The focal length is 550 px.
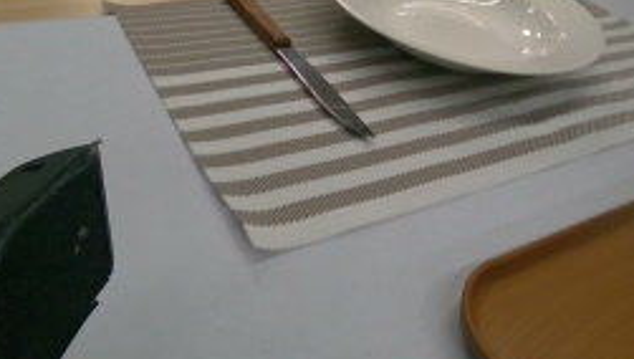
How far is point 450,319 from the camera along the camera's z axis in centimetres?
22.7

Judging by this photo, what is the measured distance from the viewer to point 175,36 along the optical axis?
14.62 inches

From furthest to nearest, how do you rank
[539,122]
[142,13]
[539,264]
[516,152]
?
[142,13] → [539,122] → [516,152] → [539,264]

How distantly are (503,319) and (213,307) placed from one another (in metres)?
0.117

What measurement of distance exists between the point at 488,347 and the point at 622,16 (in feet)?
1.522

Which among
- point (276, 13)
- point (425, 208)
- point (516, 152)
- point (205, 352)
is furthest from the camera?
point (276, 13)

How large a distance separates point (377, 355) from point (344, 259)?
0.047 metres

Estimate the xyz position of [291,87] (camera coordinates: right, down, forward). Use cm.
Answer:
(-1.6, -5.8, 34.2)

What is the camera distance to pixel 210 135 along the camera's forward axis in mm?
294

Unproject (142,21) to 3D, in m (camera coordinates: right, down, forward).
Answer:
(-0.122, -0.111, 0.380)

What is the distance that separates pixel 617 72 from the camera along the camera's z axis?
43.3 centimetres

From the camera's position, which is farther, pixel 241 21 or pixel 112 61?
pixel 241 21

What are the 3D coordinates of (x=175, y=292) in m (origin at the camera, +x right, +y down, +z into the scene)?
(-0.056, 0.044, 0.218)

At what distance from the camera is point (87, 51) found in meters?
0.339

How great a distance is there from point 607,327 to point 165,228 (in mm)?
193

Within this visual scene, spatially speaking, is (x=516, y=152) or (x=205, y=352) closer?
(x=205, y=352)

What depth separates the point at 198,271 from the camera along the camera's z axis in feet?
0.746

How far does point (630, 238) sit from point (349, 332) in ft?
0.518

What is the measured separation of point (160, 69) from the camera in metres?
0.336

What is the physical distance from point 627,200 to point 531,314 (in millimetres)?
121

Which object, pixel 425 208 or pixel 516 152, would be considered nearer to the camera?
pixel 425 208

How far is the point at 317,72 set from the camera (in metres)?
0.353

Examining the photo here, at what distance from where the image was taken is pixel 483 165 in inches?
12.22
